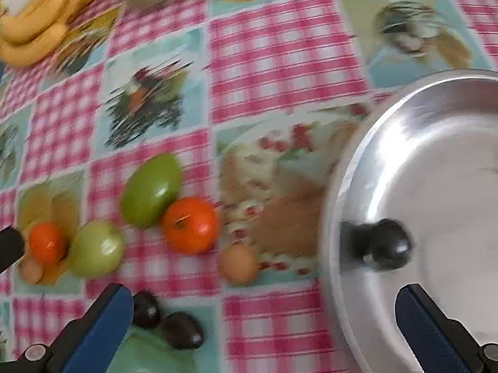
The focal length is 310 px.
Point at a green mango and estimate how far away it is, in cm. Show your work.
Location: (151, 190)
Edges: (126, 222), (176, 157)
Size in pixels = sqrt((176 - 126)^2 + (222 - 157)^2) = 82 px
True size ≈ 5.6 cm
Distance from the camera = focal length * true size / size in pixels = 310 * 5.6 / 82 = 21.2 cm
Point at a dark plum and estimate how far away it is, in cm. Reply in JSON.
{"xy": [386, 245], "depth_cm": 15.9}
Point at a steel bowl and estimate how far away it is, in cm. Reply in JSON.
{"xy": [484, 271], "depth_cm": 15.7}
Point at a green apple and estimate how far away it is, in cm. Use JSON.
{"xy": [96, 248], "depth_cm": 19.1}
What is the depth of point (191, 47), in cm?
26.3
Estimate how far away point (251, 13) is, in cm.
25.7
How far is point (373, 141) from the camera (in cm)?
16.9
